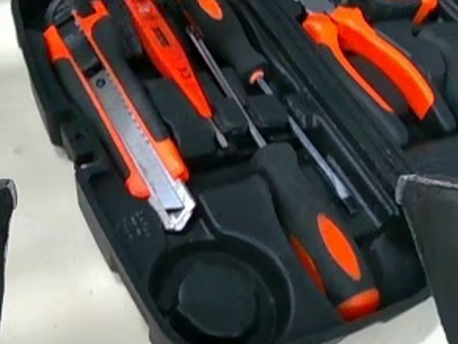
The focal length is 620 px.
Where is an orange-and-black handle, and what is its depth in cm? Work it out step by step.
Location: (328, 253)
Edge pixels: (262, 148), (366, 312)
Size in the image = sqrt((366 - 262)^2 + (312 - 148)^2) = 194 px
Real size ≈ 9.0 cm
Depth = focal length * real size / size in the image = 620 * 9.0 / 194 = 28.8 cm
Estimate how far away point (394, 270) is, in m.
0.27
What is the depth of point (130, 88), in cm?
30.5
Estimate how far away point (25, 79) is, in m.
0.33
